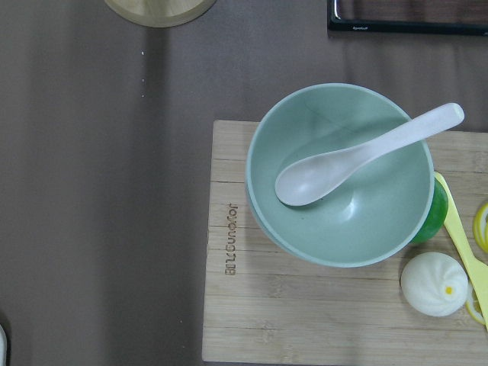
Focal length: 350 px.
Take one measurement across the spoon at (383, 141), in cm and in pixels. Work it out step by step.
Actual size ≈ 14.9 cm
Edges: (277, 195), (457, 105)
Size in the image = √((457 − 277)² + (195 − 105)²) = 201 px
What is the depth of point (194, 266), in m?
0.358
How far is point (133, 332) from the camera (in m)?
0.351
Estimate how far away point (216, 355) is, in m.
0.346
